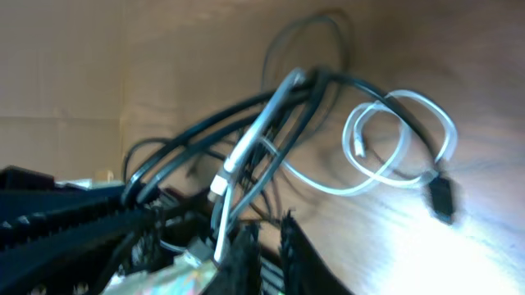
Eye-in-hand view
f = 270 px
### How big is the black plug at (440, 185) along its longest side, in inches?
1.7 in end to end.

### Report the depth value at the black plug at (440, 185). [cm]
24.6 cm.

